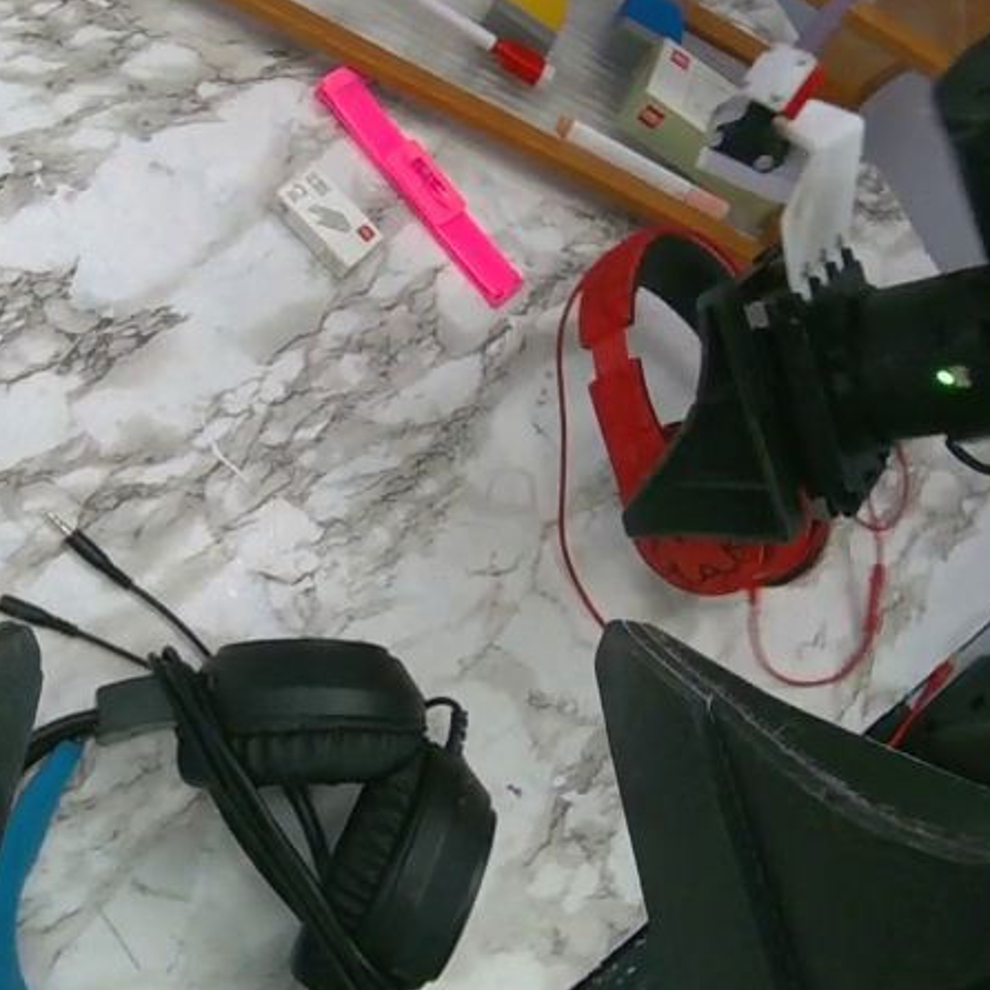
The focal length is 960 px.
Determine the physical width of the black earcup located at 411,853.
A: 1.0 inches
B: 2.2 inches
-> B
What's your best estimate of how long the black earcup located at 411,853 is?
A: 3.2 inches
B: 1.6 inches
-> A
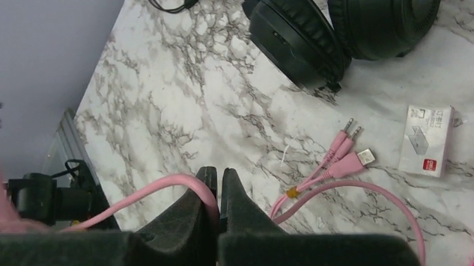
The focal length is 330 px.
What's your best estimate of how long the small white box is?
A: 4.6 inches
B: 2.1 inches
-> B
